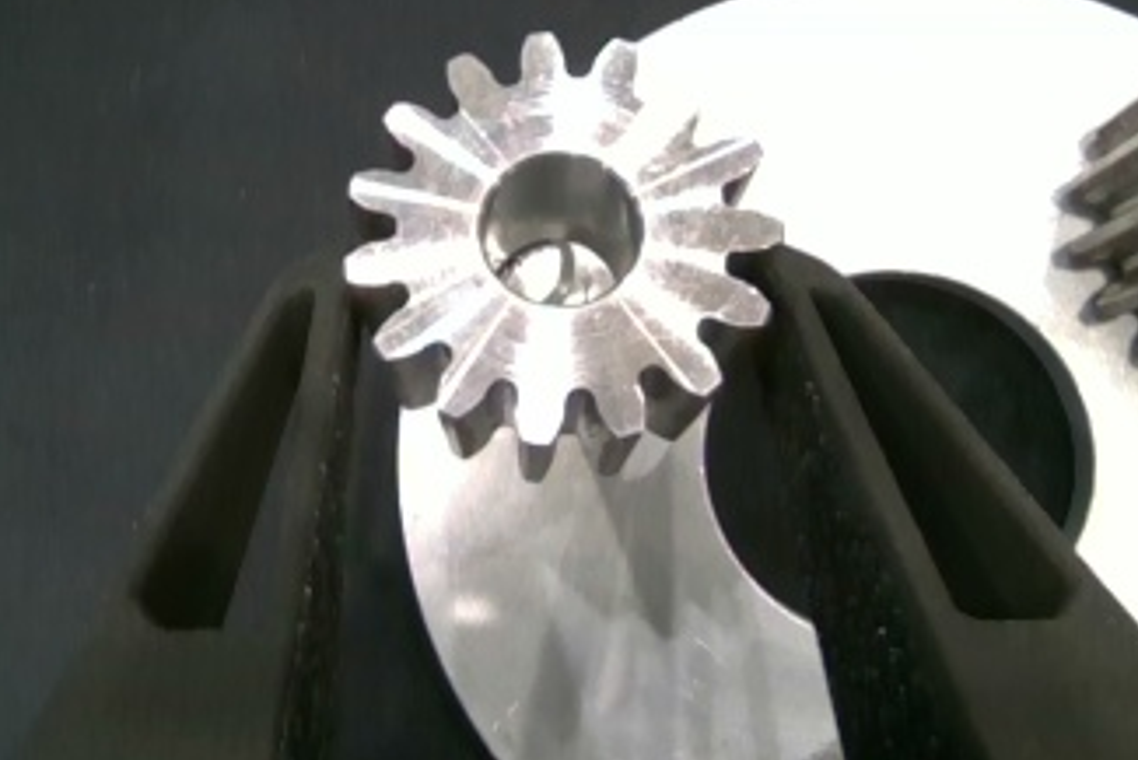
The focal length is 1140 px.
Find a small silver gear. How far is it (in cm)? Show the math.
Position in the image: (576, 225)
Edges: (385, 121), (713, 384)
Size in pixels = sqrt((713 - 385)**2 + (384 - 121)**2) = 420 px
Real size ~ 4.0 cm
Distance = focal length * real size / size in pixels = 1140 * 4.0 / 420 = 10.9 cm
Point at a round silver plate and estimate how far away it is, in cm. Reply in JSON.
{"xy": [915, 82], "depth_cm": 16.2}
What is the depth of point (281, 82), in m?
0.186
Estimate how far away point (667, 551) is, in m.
0.159
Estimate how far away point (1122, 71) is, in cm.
15.7
